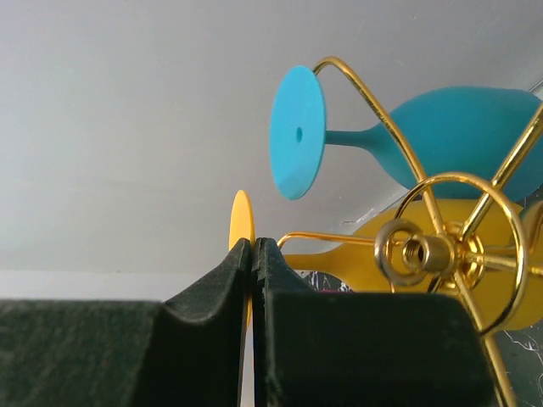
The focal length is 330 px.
> Give me the range from the camera to point (139, 220). Report lengths in m. No need to be exact.
0.67 metres
> Give me the range from the camera to point (97, 115). Report lengths in m. No need to be exact.
0.43 metres
> Give me the range from the camera to point (53, 214). Report lengths in m. No need to be exact.
0.62 metres
> Give me the range from the camera to point (130, 19). Report lengths in m. No need to be exact.
0.32 metres
> Give me the range from the camera to point (212, 25). Report lengths in m. No need to be exact.
0.33 metres
> Give me the range from the camera to point (293, 147). Report lengths in m. No need to be exact.
0.19 metres
> Please report the distance between the lens and point (473, 255). Report lengths in m. No need to be exact.
0.11 metres
> Quick check: how far is point (293, 147) from point (53, 214) in m? No need to be exact.
0.61 metres
